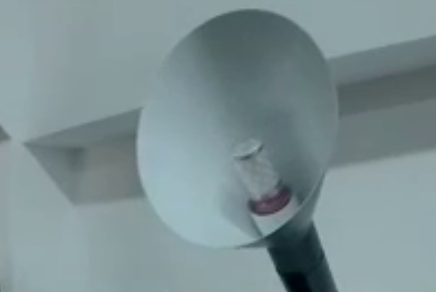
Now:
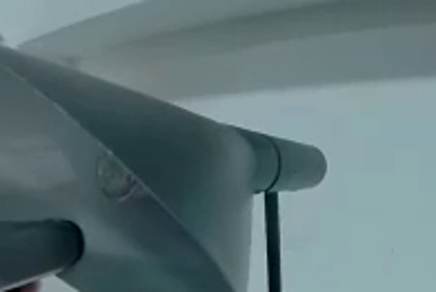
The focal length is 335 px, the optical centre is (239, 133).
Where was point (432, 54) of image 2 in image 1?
[421, 127]
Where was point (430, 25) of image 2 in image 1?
[416, 100]
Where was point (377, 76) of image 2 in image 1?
[373, 153]
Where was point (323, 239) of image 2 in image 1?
out of view
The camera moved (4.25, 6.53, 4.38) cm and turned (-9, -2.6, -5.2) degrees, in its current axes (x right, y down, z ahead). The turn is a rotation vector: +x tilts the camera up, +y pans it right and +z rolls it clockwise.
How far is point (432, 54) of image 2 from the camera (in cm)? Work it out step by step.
In image 1: (421, 127)
Lens distortion: too large to triangulate
Depth by eye ~ 52.2 cm
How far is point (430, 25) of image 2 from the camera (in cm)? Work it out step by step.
In image 1: (416, 100)
Lens distortion: too large to triangulate
Depth by eye ~ 52.6 cm
